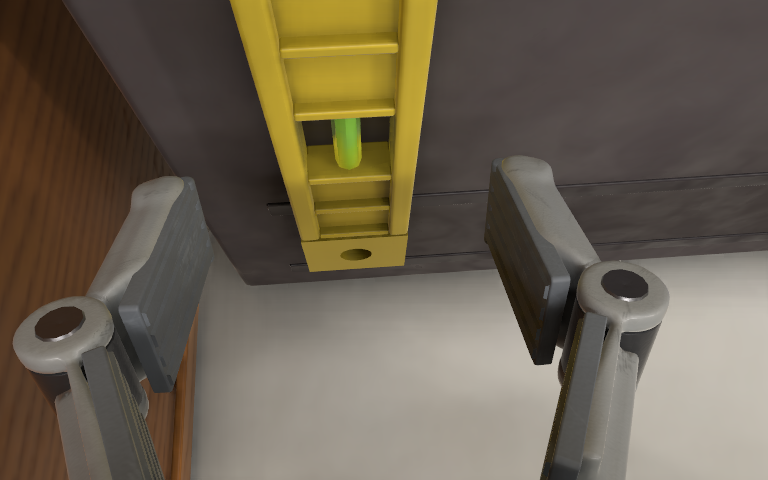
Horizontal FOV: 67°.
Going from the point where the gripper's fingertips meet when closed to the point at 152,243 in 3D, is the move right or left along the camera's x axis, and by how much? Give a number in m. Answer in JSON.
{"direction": "left", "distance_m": 0.037}

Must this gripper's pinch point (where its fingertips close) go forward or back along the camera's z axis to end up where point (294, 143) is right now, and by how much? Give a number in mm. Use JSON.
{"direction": "forward", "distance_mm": 56}

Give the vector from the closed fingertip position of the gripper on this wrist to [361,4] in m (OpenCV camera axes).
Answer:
(0.003, -0.057, 0.010)

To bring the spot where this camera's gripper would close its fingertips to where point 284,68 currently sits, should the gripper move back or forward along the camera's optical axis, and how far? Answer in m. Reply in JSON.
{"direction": "forward", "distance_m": 0.027}

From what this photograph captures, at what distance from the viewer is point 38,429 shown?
0.667ft

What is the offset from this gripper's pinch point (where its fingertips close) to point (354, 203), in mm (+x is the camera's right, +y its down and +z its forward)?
(-4, -13, 107)

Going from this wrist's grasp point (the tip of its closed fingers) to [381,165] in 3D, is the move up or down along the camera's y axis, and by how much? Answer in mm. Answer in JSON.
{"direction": "up", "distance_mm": 26}

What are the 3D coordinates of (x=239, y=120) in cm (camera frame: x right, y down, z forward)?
(-5.2, -4.3, 20.8)

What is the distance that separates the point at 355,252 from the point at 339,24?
0.159 metres

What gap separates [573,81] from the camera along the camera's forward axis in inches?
7.95

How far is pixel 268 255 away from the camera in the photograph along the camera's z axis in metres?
0.327

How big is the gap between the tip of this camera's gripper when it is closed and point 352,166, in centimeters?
8.5

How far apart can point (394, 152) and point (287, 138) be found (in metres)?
0.038

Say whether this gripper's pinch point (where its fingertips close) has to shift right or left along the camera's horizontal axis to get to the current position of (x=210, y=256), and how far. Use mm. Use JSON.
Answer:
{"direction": "left", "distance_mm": 35}

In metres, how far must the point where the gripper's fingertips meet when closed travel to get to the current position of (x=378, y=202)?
0.108

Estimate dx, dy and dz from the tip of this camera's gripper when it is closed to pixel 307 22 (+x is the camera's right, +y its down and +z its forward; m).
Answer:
(-0.011, -0.054, 0.014)

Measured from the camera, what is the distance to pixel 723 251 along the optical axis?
38.2 centimetres

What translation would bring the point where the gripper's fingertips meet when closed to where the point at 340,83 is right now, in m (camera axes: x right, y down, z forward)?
(-0.005, -0.045, 0.037)

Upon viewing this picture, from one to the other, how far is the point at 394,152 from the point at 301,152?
0.033 metres

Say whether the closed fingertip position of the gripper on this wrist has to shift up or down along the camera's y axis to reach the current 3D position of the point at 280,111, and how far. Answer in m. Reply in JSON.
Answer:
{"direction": "up", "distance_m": 0.037}
